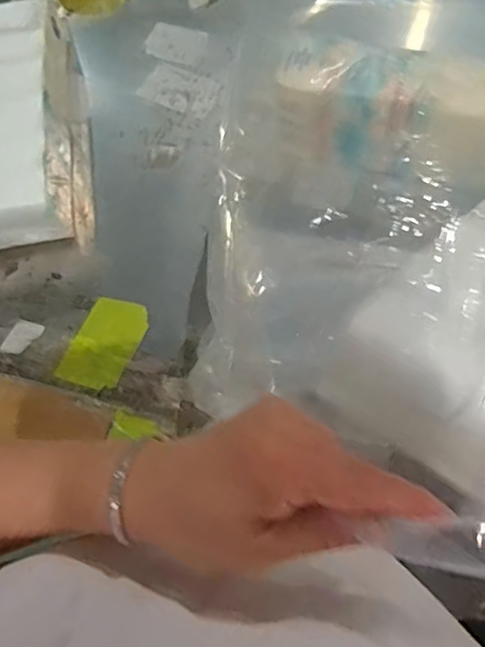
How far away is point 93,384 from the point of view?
639 mm

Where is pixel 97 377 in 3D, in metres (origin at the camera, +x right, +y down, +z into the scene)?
(-0.158, 0.054, 0.641)

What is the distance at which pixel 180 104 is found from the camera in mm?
789

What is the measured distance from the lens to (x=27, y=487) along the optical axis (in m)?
0.30

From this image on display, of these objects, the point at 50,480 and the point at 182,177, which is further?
the point at 182,177

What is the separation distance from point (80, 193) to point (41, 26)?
24.7cm

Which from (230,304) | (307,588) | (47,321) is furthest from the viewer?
(47,321)

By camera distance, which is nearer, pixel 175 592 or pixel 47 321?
pixel 175 592

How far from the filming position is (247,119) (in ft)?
2.31

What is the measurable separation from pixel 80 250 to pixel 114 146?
0.541 ft

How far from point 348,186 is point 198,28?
0.40m

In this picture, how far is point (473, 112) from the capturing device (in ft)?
1.92

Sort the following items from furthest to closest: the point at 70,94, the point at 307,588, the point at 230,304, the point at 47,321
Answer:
the point at 70,94, the point at 47,321, the point at 230,304, the point at 307,588

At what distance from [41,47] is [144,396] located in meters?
0.50

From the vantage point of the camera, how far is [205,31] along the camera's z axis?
840 mm

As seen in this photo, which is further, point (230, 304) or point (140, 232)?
point (140, 232)

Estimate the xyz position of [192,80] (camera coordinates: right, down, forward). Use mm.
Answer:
(-78, -374, 806)

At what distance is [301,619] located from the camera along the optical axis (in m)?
0.26

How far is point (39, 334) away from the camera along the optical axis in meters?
0.67

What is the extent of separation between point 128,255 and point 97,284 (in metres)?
0.05

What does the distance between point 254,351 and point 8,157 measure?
1.229 feet

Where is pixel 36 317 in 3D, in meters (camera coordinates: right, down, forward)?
(-0.241, -0.012, 0.679)

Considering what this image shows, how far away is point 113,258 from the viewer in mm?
712
